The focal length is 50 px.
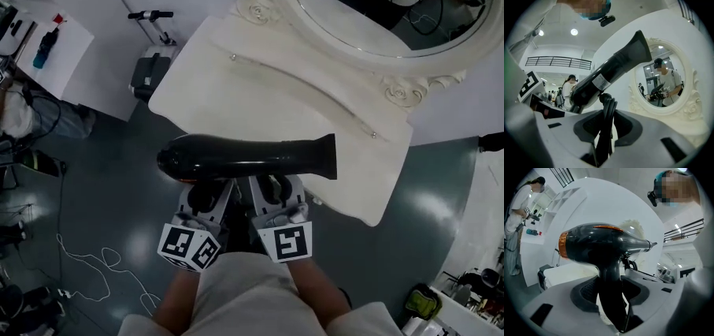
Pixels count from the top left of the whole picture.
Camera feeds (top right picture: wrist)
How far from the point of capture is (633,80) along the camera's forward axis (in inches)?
19.65

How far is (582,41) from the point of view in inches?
119.68

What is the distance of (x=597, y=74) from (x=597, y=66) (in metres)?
1.173

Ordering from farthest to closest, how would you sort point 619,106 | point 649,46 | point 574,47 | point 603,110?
point 574,47
point 619,106
point 649,46
point 603,110

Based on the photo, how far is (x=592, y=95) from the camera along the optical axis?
0.127 m

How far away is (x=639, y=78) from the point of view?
0.467 meters

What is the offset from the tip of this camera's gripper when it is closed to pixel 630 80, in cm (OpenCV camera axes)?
(24.0, -9.4, 42.5)

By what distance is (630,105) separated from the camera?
0.489m

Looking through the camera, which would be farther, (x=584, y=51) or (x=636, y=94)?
(x=584, y=51)

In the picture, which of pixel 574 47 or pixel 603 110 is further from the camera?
pixel 574 47

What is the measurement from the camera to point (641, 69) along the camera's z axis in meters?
0.452

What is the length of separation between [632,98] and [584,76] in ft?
11.741

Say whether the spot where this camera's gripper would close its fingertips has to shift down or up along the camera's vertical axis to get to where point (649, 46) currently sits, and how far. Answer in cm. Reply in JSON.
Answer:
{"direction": "up", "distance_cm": 42.7}

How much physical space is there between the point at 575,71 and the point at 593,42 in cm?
289.9

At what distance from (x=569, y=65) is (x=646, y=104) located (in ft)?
14.202

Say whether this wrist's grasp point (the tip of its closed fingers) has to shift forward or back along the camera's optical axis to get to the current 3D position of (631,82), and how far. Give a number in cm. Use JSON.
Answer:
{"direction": "forward", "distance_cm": 40.3}

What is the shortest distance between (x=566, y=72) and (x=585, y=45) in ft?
9.394

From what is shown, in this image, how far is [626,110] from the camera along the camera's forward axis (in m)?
0.528

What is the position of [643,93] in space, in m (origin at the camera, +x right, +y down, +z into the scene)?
(0.333, 0.089, 0.419)

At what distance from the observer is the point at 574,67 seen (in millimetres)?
3052

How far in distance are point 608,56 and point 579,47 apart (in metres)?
4.419

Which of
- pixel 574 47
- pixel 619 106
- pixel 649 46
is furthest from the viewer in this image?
pixel 574 47

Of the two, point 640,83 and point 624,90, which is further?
point 624,90

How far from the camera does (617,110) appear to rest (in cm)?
9.5

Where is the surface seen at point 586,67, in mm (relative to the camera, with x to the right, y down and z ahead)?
(-1768, -1296, 3533)

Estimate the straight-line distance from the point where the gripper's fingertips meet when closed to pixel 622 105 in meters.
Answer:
0.557

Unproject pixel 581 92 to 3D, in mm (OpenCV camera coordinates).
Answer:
(-77, 22, 124)
